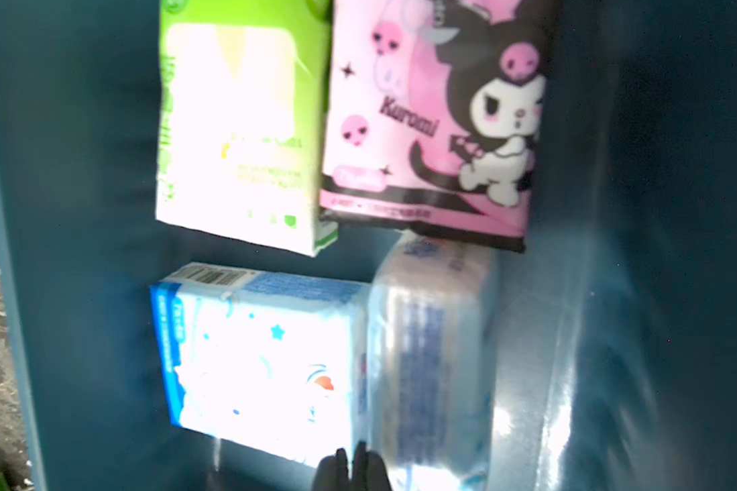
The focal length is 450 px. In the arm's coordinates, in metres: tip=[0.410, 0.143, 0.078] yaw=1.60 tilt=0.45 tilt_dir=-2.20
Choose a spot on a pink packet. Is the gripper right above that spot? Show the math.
Pink packet: pixel (445, 64)
Spot straight below the gripper: (370, 422)
Offset right in the image ≈ 0.013 m
Offset up in the image ≈ 0.079 m
Image right, in the arm's axes = (cos(yaw), sin(yaw)) = (cos(1.60), sin(1.60)) = (-0.029, 1.000)
Image up, in the arm's axes = (-sin(yaw), cos(yaw)) = (-1.000, -0.029)
Move = offset right × image right + offset up × image up = 0.013 × (-0.029, 1.000) + 0.079 × (-1.000, -0.029) = (-0.079, 0.011) m
New position = tip + move = (0.410, 0.143) + (-0.079, 0.011) = (0.331, 0.154) m
Distance to move = √((-0.079)² + 0.011²) = 0.080 m
Lined up (within 0.02 m)? 0.080 ≥ 0.02, so no
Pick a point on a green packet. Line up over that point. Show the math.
Green packet: pixel (243, 98)
Spot straight below the gripper: (370, 422)
Offset right in the image ≈ -0.038 m
Offset up in the image ≈ 0.072 m
Image right, in the arm's axes = (cos(yaw), sin(yaw)) = (cos(1.60), sin(1.60)) = (-0.029, 1.000)
Image up, in the arm's axes = (-sin(yaw), cos(yaw)) = (-1.000, -0.029)
Move = offset right × image right + offset up × image up = -0.038 × (-0.029, 1.000) + 0.072 × (-1.000, -0.029) = (-0.071, -0.040) m
New position = tip + move = (0.410, 0.143) + (-0.071, -0.040) = (0.339, 0.103) m
Distance to move = √((-0.071)² + (-0.040)²) = 0.081 m
Lined up before the move (within 0.02 m)? 0.081 ≥ 0.02, so no
